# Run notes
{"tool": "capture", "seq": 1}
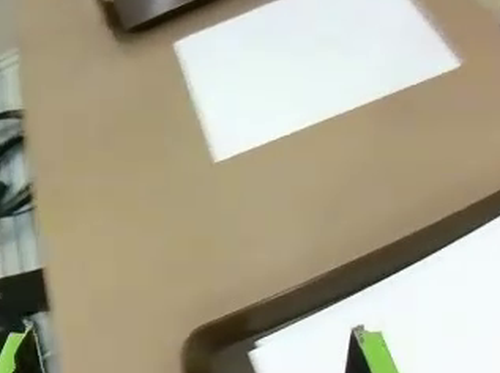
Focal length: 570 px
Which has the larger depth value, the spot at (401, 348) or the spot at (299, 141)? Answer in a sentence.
I'd go with the spot at (299, 141).
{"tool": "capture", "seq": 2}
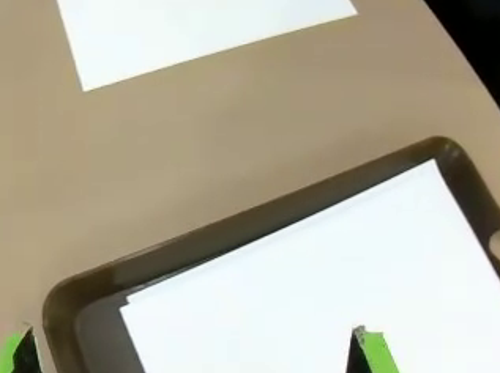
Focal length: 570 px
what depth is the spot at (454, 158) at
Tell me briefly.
About 0.499 m.
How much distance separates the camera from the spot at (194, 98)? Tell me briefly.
Roughly 0.531 m from the viewpoint.
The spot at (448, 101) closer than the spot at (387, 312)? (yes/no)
no
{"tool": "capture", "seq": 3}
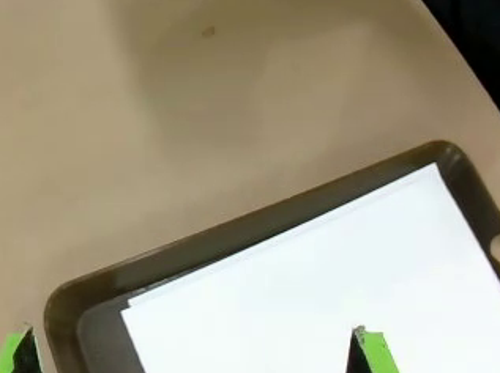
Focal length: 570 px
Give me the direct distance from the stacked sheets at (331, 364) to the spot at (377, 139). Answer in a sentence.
That's roughly 0.214 m.
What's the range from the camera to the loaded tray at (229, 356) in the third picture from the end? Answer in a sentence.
It's 0.496 m away.
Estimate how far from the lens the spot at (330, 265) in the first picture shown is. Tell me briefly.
0.533 m.
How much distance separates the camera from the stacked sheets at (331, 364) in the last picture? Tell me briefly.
Roughly 0.439 m.
